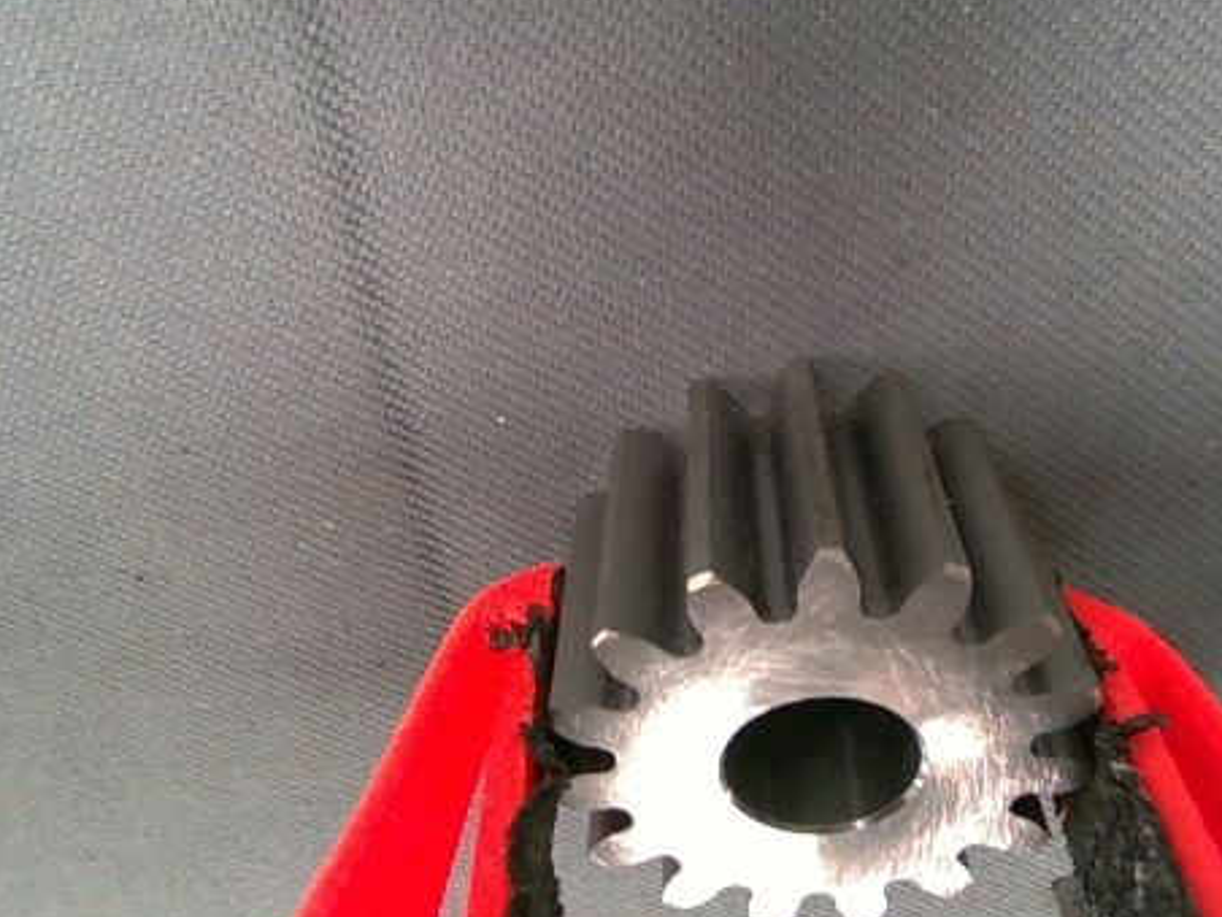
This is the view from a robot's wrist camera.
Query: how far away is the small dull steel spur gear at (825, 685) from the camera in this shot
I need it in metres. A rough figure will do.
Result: Depth: 0.07 metres.
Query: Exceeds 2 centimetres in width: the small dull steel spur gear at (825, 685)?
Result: Yes
